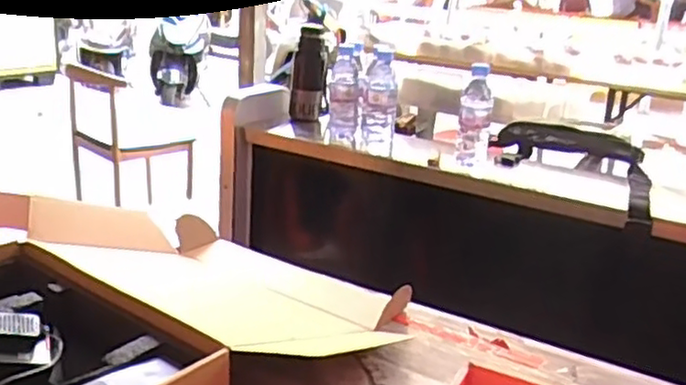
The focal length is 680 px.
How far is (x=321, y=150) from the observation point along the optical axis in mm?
1384

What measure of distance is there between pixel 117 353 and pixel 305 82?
0.934 m

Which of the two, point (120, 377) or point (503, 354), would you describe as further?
point (503, 354)

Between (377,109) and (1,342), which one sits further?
(377,109)

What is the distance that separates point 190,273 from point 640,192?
0.754 metres

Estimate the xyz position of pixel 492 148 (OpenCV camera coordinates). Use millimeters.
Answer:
(319, -93, 1462)

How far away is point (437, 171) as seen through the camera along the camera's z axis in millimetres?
1250

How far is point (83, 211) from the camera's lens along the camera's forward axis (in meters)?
0.916

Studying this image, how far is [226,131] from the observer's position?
1460 mm

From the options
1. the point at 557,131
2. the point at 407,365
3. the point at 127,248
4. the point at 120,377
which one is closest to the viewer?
the point at 120,377

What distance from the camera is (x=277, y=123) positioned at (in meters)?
1.499

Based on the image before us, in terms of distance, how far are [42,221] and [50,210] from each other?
1.9 centimetres

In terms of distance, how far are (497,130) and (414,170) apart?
29.8 centimetres

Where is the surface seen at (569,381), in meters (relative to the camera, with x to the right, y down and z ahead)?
(0.251, 0.210, 0.757)

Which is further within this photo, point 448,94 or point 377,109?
point 448,94

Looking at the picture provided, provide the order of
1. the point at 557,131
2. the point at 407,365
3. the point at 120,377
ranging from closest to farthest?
the point at 120,377 < the point at 407,365 < the point at 557,131

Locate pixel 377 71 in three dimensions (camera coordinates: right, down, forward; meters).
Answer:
(0.068, -0.237, 1.343)

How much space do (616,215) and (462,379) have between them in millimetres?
554

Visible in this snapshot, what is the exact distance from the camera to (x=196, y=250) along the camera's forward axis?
1061 mm

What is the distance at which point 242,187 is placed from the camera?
1505 mm

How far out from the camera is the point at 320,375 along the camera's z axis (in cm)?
74.5

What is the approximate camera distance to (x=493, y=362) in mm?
787

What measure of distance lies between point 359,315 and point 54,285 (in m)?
0.366
